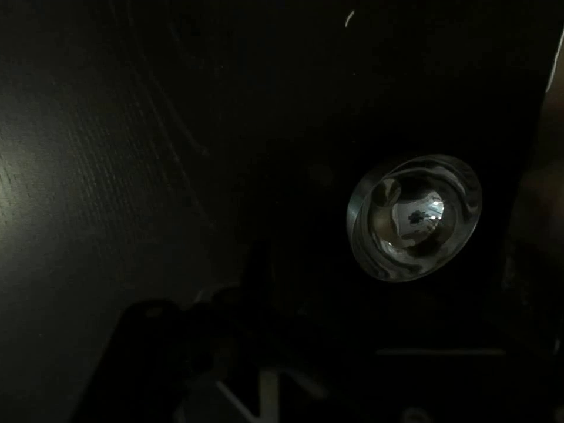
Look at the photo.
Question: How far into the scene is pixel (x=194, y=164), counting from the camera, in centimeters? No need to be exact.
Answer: 35 centimeters

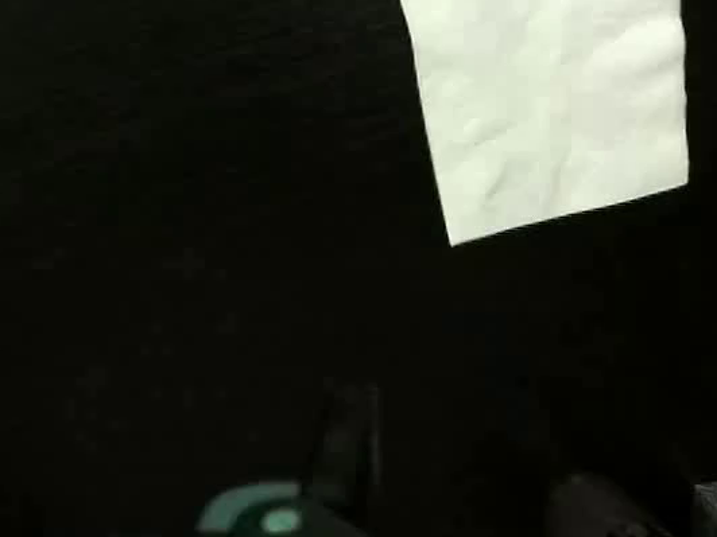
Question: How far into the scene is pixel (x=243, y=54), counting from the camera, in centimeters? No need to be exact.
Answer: 56 centimeters

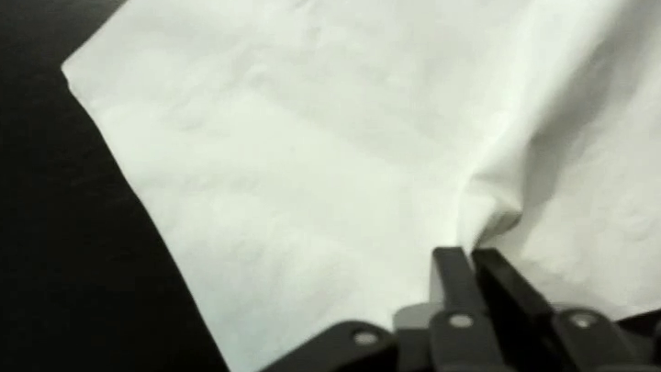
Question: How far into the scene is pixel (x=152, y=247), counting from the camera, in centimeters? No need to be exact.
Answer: 21 centimeters

